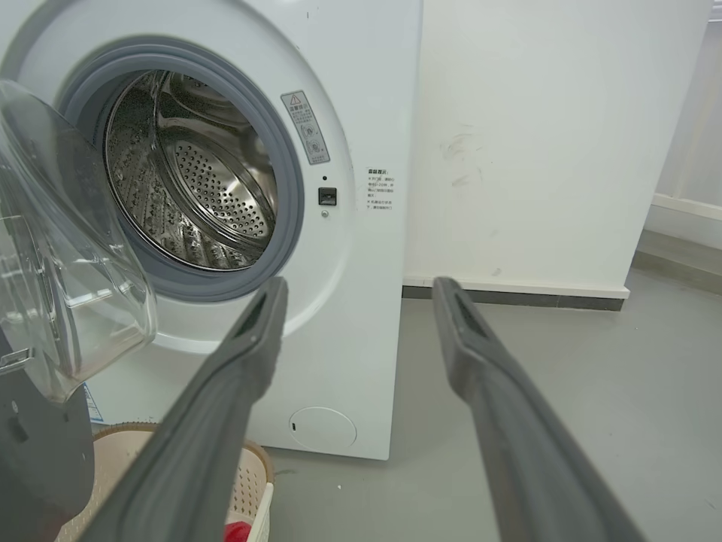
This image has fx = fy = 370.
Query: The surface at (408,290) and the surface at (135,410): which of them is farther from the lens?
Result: the surface at (408,290)
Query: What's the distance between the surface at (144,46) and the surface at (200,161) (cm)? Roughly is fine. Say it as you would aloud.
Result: forty-six centimetres
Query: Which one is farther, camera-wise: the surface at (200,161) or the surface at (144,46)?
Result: the surface at (200,161)
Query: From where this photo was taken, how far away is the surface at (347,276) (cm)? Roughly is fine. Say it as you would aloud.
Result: forty-nine centimetres
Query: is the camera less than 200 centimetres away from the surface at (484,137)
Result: yes
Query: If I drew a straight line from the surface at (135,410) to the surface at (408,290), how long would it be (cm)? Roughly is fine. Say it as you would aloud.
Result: seventy-seven centimetres
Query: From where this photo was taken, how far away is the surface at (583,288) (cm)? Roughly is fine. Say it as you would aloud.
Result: one hundred ten centimetres
